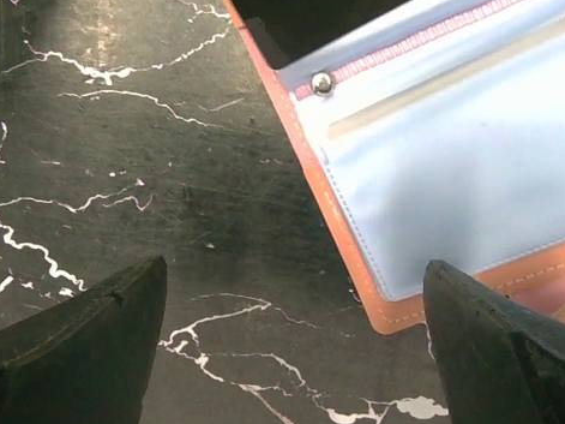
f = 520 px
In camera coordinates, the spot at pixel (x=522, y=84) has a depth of 13 centimeters.
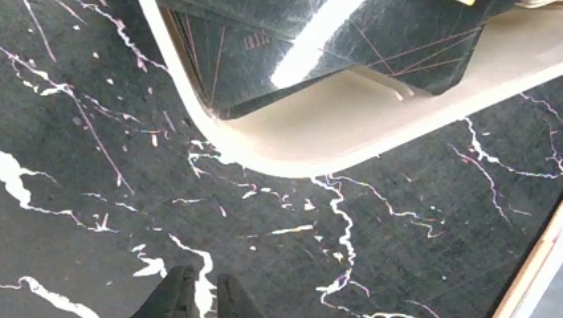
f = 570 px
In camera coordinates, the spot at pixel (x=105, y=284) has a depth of 23 centimeters.
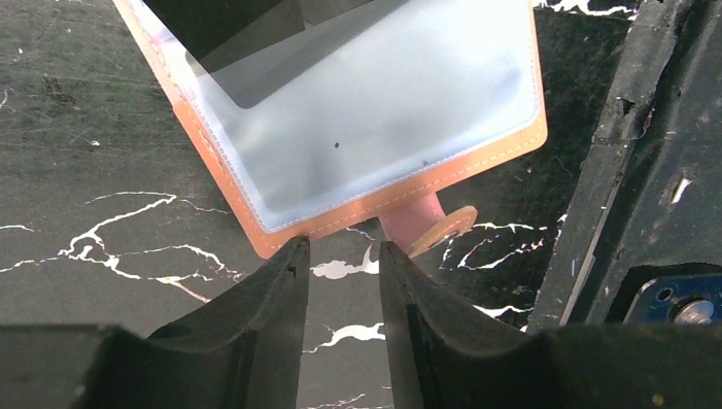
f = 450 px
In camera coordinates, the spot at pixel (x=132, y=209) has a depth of 14 centimeters.
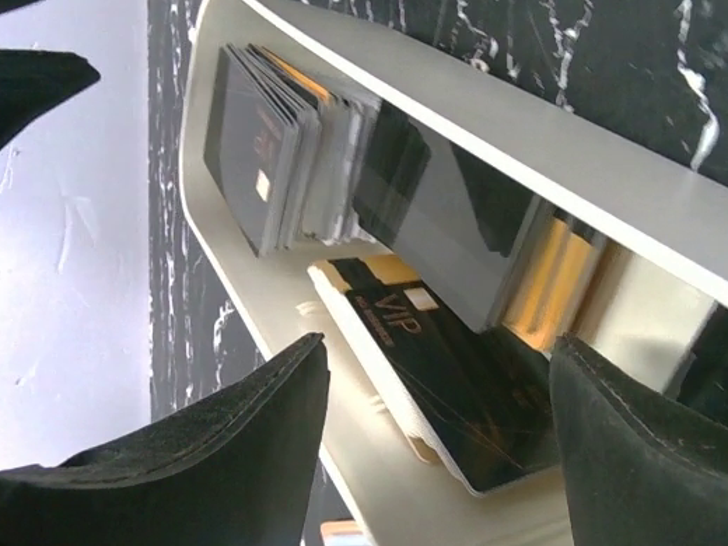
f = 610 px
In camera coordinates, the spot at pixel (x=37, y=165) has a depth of 68 centimeters.
